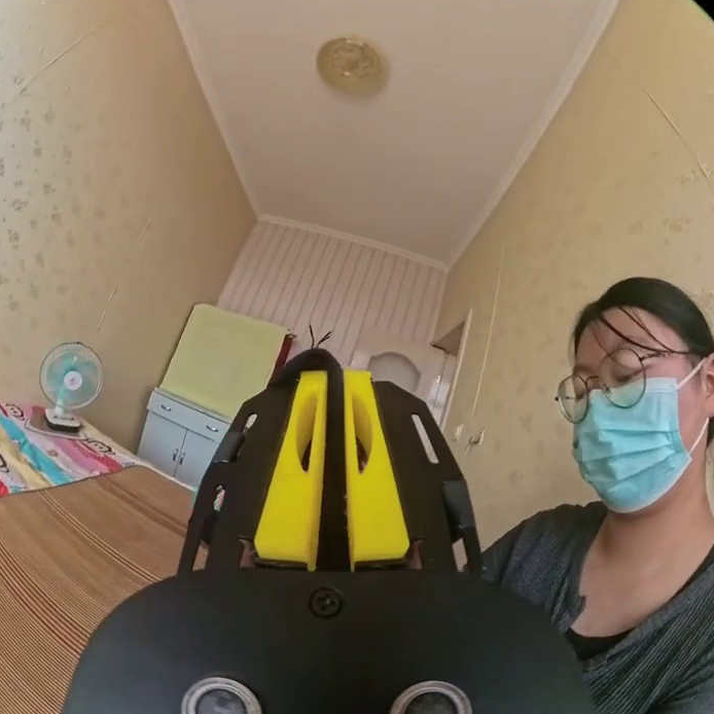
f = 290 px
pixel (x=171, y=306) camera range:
224 cm
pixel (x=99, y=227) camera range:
124 cm
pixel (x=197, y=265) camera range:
241 cm
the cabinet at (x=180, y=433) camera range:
219 cm
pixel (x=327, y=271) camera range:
311 cm
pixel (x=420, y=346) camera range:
293 cm
